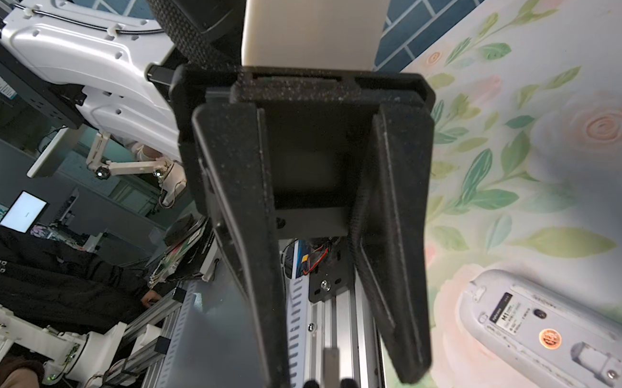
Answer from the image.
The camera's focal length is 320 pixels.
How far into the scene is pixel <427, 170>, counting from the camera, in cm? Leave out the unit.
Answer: 10.5
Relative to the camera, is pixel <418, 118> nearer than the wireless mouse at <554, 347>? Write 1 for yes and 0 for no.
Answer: 1
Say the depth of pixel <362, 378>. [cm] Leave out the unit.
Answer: 30.6
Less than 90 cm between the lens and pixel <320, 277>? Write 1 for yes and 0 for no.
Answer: 1
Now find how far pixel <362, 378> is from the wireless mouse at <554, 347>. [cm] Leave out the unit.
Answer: 17.0
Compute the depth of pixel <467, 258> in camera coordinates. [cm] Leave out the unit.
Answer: 29.7
